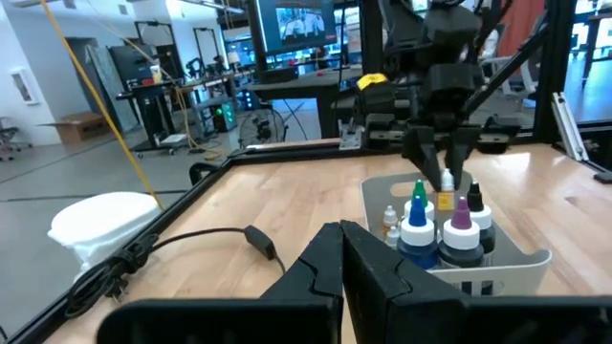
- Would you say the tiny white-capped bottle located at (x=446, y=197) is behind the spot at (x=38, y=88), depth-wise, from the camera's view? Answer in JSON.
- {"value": false}
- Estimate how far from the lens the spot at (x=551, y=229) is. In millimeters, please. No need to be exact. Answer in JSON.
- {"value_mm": 392}
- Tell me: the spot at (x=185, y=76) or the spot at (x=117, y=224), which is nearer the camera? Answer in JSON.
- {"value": "spot at (x=117, y=224)"}
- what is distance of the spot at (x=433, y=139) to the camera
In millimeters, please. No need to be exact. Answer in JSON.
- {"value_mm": 368}
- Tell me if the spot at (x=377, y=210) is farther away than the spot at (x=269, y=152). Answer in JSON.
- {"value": false}
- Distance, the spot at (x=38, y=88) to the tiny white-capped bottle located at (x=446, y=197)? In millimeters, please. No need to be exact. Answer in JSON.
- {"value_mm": 6035}
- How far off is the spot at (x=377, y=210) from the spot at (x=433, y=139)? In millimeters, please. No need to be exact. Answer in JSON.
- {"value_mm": 119}
